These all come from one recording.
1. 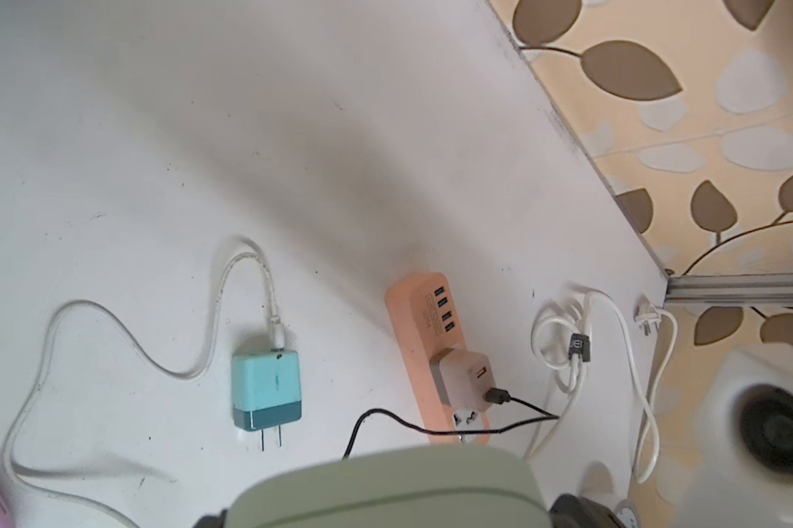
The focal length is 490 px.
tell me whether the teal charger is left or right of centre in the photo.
left
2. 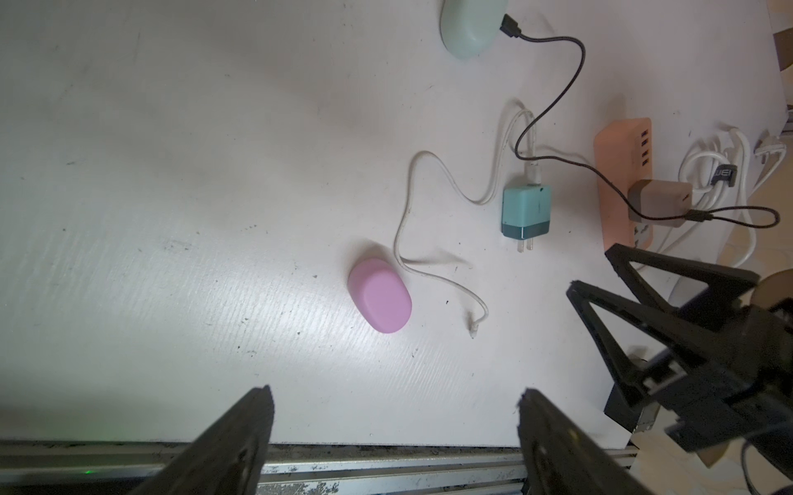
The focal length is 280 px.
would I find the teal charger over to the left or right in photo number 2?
right
